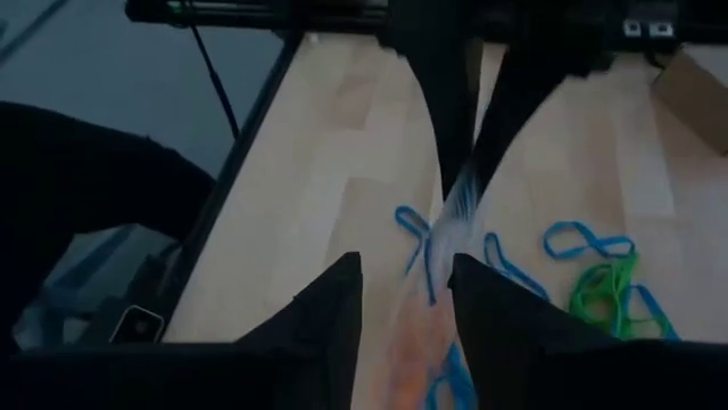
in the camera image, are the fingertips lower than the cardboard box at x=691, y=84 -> Yes.
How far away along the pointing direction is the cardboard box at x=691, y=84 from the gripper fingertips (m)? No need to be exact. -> Still 0.28 m.
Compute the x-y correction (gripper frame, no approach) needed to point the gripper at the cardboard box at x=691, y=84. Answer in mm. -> Shift 307 mm to the right and 41 mm up.
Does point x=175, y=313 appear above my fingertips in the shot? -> No.
